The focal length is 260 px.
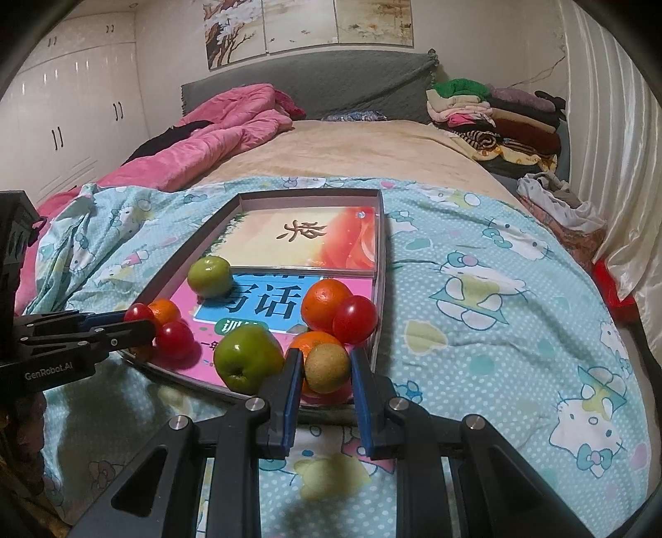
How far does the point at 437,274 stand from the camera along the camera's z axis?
22.2 cm

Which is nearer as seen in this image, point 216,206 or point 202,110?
point 216,206

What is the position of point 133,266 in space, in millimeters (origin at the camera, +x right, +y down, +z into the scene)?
(-277, -33, 283)

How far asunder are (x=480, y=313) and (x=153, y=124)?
3125 millimetres

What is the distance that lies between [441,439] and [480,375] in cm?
12.0

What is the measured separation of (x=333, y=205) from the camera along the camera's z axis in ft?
1.14

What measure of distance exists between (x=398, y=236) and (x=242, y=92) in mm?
1774

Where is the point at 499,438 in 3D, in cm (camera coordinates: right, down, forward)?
(5.2, 4.5, 5.5)

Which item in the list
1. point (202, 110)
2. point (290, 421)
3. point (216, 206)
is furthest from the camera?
point (202, 110)

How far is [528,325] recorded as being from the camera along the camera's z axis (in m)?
0.17

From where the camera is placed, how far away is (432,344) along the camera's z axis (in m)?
0.18

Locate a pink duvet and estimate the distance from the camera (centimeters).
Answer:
(215, 137), 70.5 centimeters

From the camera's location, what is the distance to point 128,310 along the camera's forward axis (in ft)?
0.51

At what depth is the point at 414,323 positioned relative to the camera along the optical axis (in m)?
0.19

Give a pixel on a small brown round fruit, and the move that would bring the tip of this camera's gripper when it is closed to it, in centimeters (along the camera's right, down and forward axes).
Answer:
(327, 369), offset (-0.2, -0.2, -2.2)

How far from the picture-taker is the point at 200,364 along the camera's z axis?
0.582 feet

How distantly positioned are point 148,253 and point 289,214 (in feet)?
0.72

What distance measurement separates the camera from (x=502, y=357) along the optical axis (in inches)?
6.26

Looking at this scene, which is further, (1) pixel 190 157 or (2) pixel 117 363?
(1) pixel 190 157
